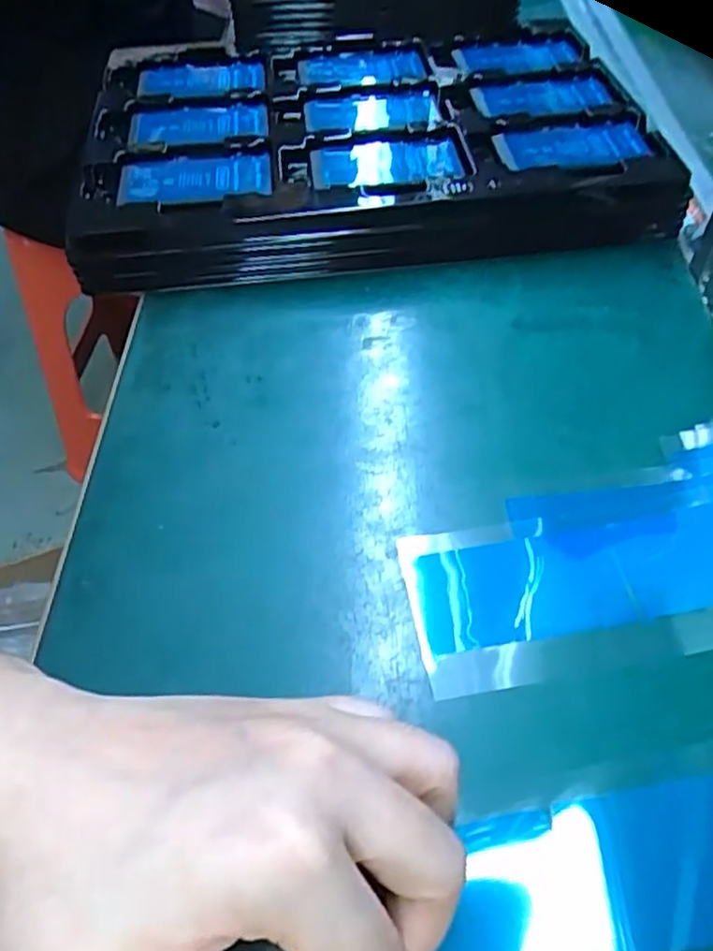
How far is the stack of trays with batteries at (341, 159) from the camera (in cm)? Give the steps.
Endpoints: (64, 228), (683, 163)
Real span ≈ 39.6 cm
Span in pixels = √((683 - 64)² + (228 - 163)²) = 622 px
Focal length ≈ 670 px
Distance = focal length × real span / span in pixels = 670 × 39.6 / 622 = 42.7 cm
